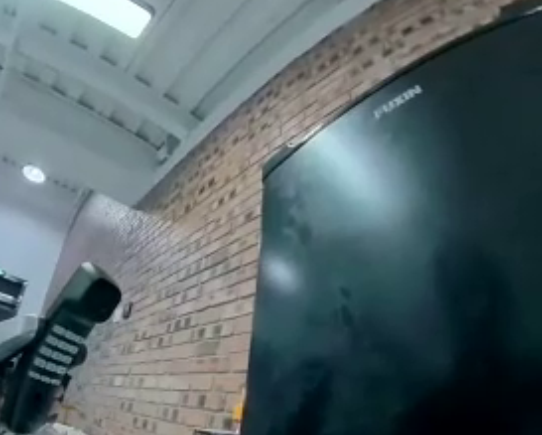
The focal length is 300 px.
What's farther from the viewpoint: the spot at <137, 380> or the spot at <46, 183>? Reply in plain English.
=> I'd go with the spot at <46, 183>.
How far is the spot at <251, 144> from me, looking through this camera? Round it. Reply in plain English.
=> It's 1.4 metres away.
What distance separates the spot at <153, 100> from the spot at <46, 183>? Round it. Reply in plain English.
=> I'd say 4.9 metres.
